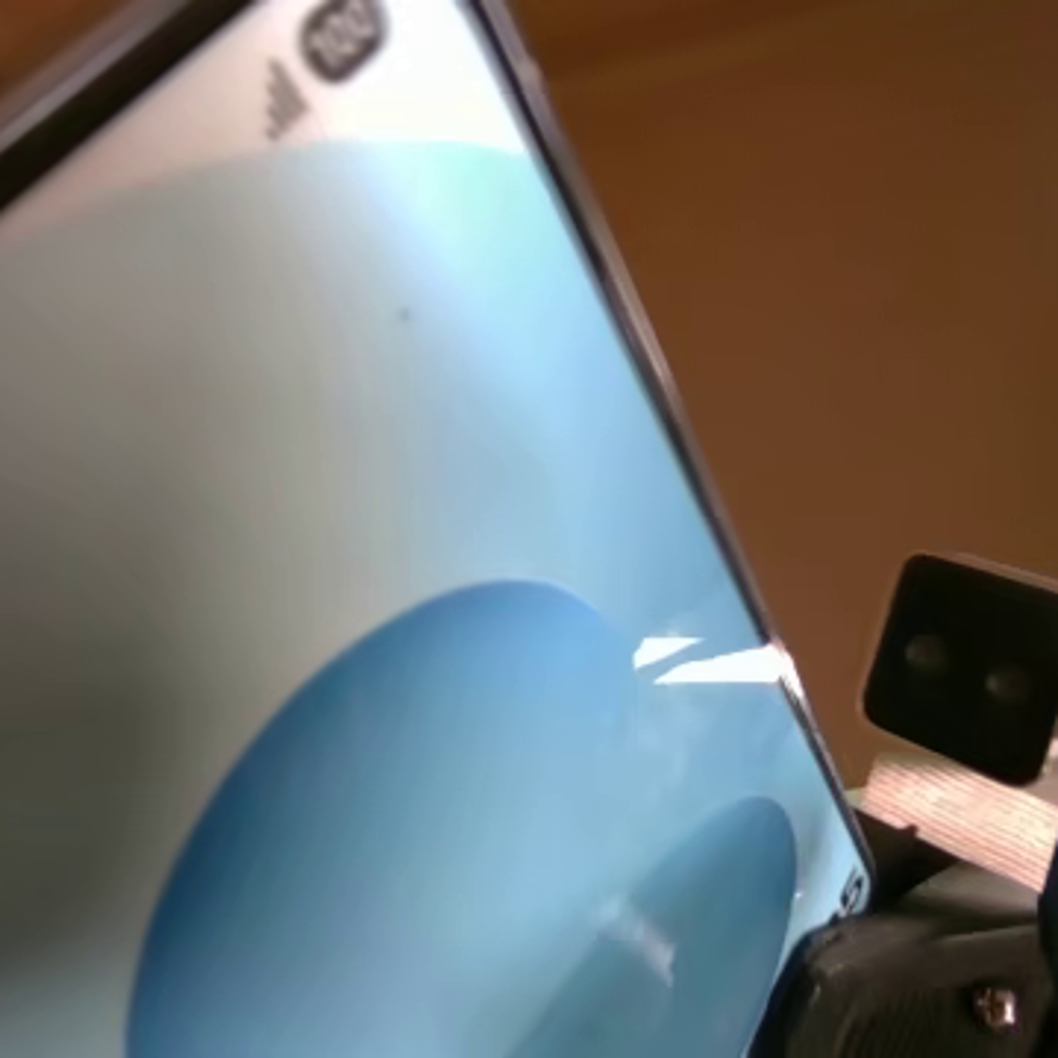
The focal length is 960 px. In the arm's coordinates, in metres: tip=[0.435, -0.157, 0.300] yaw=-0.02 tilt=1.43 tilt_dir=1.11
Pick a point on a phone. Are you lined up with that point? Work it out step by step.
Phone: pixel (263, 739)
Going straight down, the gripper lands at: (636, 868)
Offset right in the image ≈ -0.047 m
Offset up in the image ≈ -0.006 m (as if seen from straight overhead; perspective puts the point's pixel above the landing spot)
Image right, in the arm's axes = (cos(yaw), sin(yaw)) = (cos(-0.02), sin(-0.02)) = (1.000, -0.020)
Image up, in the arm's axes = (-sin(yaw), cos(yaw)) = (0.020, 1.000)
Move = offset right × image right + offset up × image up = -0.047 × (1.000, -0.020) + (-0.006) × (0.020, 1.000) = (-0.047, -0.005) m
New position = tip + move = (0.435, -0.157) + (-0.047, -0.005) = (0.388, -0.162) m
Length of the move = √((-0.047)² + (-0.005)²) = 0.047 m
Lined up (within 0.02 m)? 0.047 ≥ 0.02, so no
